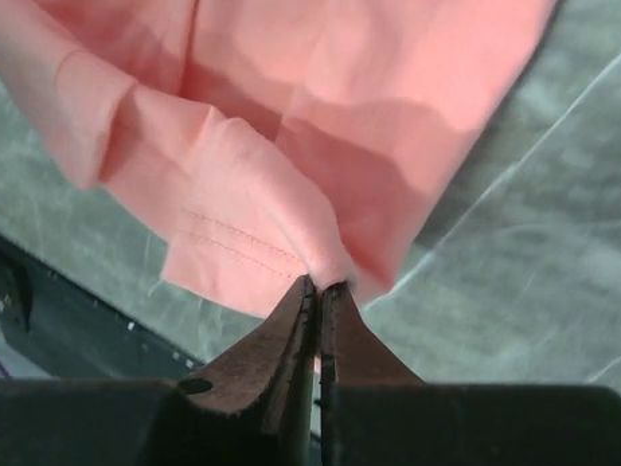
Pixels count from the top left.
Compared with point 496,34, point 261,121 is farther from the lens by 5.8 cm.
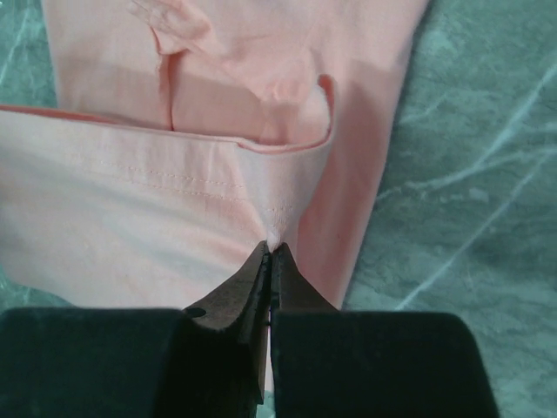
Compared with point 450,114, point 130,198 is farther from the lens by 5.1 cm.
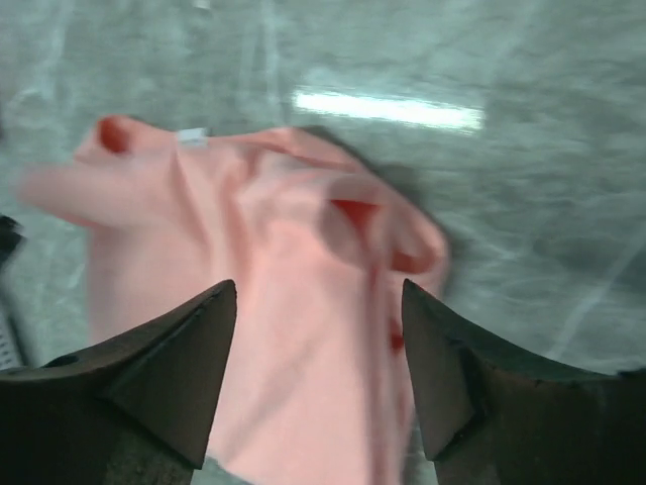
Compared with point 565,196, point 331,432 is farther from the lens by 5.5 cm.
